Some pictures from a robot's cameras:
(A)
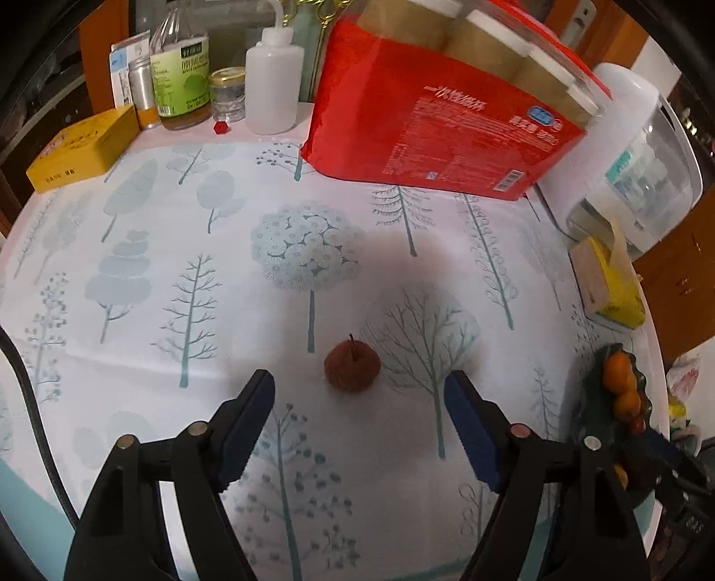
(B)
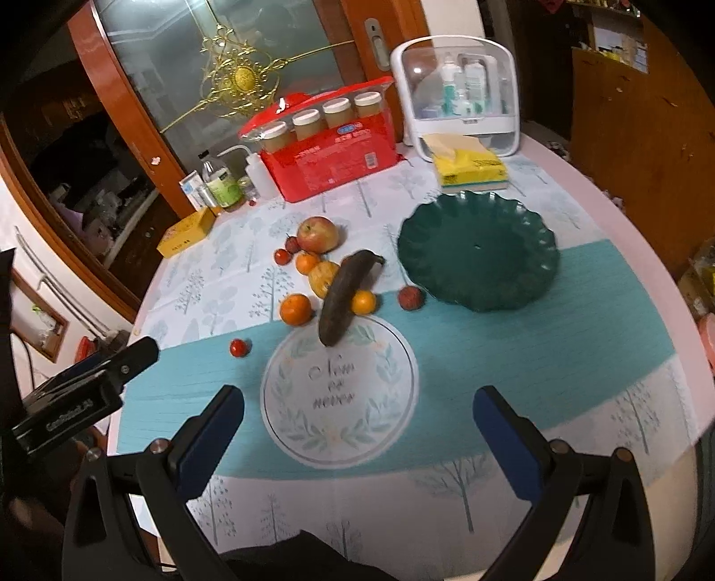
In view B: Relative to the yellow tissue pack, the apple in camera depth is closer.
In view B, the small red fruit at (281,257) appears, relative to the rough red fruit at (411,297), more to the left.
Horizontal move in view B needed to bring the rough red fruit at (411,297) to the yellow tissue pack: left.
